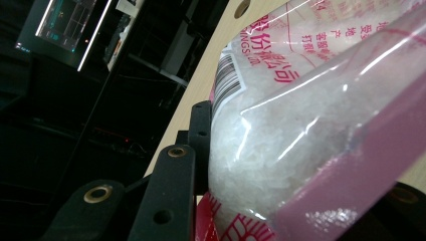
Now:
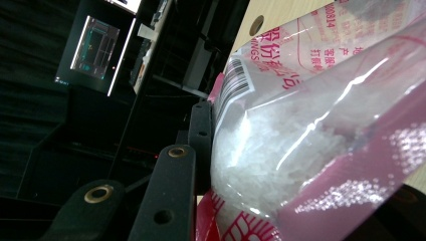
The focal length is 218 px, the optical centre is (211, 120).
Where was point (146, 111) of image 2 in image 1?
[119, 92]
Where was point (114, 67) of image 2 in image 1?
[87, 41]
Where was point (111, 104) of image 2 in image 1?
[80, 81]
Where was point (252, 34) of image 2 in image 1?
[237, 17]
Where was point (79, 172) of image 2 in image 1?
[39, 150]
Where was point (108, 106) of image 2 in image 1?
[76, 83]
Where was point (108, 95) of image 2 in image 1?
[77, 70]
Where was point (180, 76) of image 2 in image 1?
[158, 60]
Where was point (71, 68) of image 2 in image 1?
[37, 35]
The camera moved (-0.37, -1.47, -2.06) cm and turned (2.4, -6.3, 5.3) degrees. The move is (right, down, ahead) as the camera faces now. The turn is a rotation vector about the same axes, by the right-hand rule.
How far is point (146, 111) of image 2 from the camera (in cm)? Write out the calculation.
Same point in image 1: (119, 92)
Lens distortion: small
With the camera's turn undone = (119, 92) rotated by (-2.4, 6.3, -5.3) degrees = (145, 109)
Shift in y = 109 - 111 = -2 px, too small to triangulate
Estimated depth ≈ 163.7 cm
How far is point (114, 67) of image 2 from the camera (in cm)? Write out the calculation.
Same point in image 1: (87, 41)
Lens distortion: small
With the camera's turn undone = (87, 41) rotated by (-2.4, 6.3, -5.3) degrees = (113, 65)
Shift in y = 65 - 67 = -2 px, too small to triangulate
Estimated depth ≈ 149.3 cm
